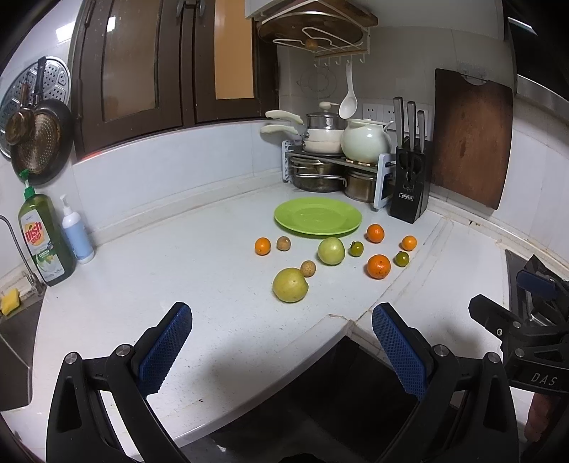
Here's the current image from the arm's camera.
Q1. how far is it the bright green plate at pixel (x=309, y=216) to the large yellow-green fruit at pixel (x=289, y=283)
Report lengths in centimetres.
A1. 29.9

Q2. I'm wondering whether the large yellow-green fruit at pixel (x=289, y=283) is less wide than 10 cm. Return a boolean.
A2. True

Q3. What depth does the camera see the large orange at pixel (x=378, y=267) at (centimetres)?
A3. 33.6

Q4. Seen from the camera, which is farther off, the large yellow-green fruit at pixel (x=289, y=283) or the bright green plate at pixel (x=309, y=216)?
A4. bright green plate

